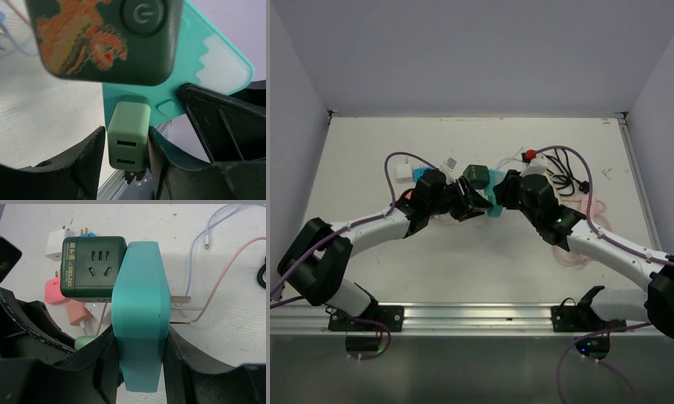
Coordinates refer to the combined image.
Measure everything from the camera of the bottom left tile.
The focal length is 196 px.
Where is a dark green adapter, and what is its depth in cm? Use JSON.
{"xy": [93, 266], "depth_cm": 16.9}
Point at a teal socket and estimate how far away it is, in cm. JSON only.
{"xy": [139, 325], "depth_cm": 10.6}
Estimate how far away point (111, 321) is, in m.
0.345
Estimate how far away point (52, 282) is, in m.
0.415
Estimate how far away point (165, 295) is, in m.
0.105
